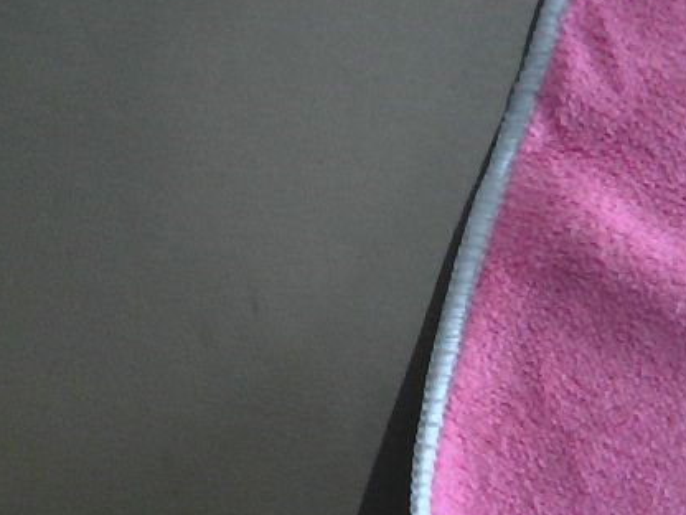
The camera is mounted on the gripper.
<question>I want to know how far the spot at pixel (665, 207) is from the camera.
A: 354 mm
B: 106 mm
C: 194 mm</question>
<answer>C</answer>
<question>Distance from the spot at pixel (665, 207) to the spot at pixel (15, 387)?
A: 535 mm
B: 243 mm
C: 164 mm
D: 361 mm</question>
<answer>C</answer>
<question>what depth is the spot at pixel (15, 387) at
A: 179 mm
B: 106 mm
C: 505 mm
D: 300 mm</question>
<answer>A</answer>
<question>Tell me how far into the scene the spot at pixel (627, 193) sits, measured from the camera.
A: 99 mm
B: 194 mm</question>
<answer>B</answer>
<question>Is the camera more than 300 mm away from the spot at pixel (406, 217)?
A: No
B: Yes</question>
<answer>A</answer>
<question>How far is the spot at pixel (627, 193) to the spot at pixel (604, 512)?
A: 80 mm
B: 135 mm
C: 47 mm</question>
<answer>A</answer>
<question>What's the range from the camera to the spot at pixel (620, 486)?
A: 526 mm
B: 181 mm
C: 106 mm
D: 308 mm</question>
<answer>B</answer>
